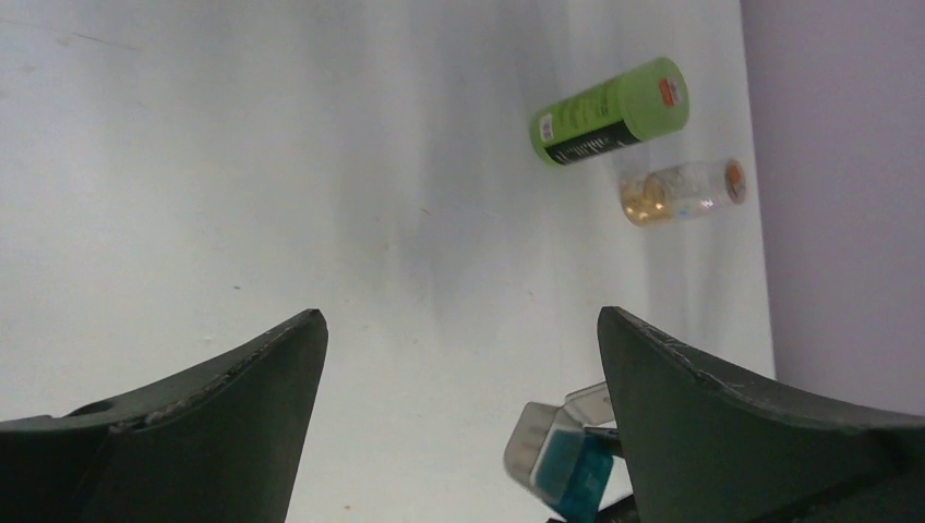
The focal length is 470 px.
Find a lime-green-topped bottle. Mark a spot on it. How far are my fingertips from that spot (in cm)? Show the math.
Where the fingertips would meet: at (460, 322), depth: about 14.9 cm
Lime-green-topped bottle: at (631, 109), depth: about 30.7 cm
Forward = object depth - fingertip depth = 30.7 - 14.9 = 15.8 cm
Right of the fingertips: about 11.0 cm
Down from the fingertips: about -11.9 cm
Total distance = sqrt(forward^2 + right^2 + down^2) = sqrt(15.8^2 + 11.0^2 + (-11.9)^2) = 22.6 cm
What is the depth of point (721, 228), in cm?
57.2
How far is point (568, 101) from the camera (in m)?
0.35
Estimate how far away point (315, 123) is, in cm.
26.7
